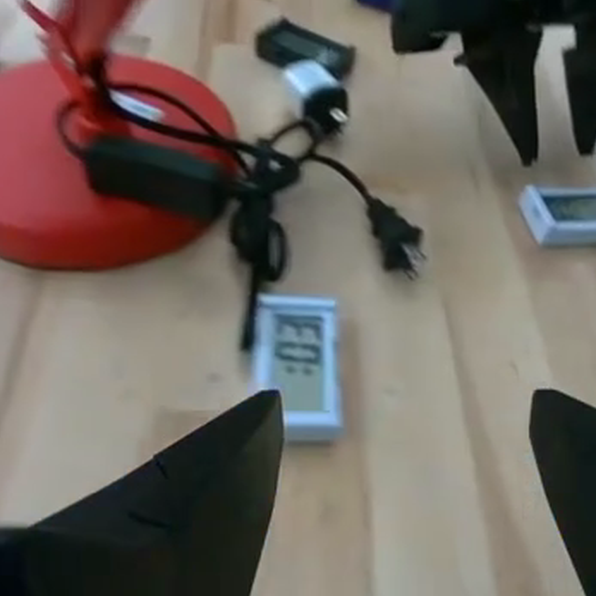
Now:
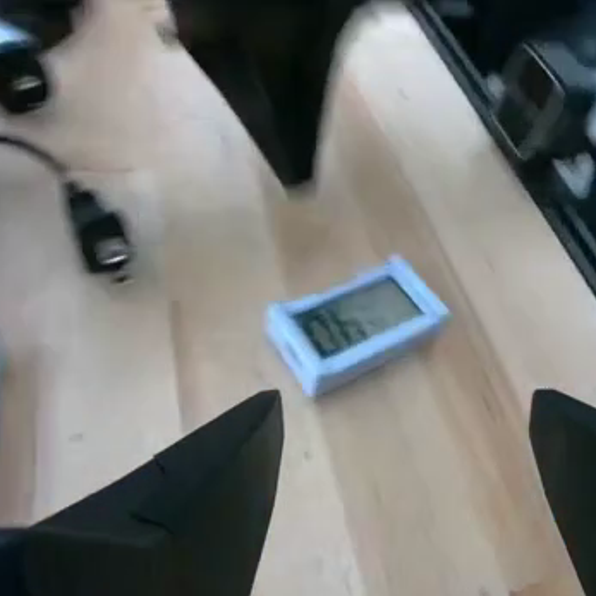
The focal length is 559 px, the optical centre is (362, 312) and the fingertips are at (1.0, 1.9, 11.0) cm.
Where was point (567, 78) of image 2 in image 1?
out of view
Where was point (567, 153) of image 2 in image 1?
out of view
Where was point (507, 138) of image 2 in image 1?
out of view
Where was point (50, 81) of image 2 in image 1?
[347, 113]
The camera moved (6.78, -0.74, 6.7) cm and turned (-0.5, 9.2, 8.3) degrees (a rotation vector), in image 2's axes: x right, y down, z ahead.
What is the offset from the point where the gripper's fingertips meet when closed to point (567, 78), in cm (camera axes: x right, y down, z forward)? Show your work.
In image 1: out of view, so can't triangulate
Depth by eye ≈ 26.7 cm
Right of the camera ≈ 9.9 cm
Down from the camera ≈ -11.3 cm
Offset = (right, down, depth) − fingertips = (9.9, -11.3, 26.7) − (1.0, 1.9, 11.0) = (8.9, -13.2, 15.7) cm
Between the fingers? no
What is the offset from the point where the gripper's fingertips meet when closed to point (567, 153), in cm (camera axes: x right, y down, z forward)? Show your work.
In image 1: out of view, so can't triangulate
Depth by eye ≈ 28.0 cm
Right of the camera = (x − centre x) × depth / focal length = (567 − 362) × 28.0 / 559 = 10.3 cm
Down from the camera = (y − centre y) × depth / focal length = (153 − 312) × 28.0 / 559 = -8.0 cm
Offset = (right, down, depth) − fingertips = (10.3, -8.0, 28.0) − (1.0, 1.9, 11.0) = (9.3, -9.9, 17.0) cm
Between the fingers? no
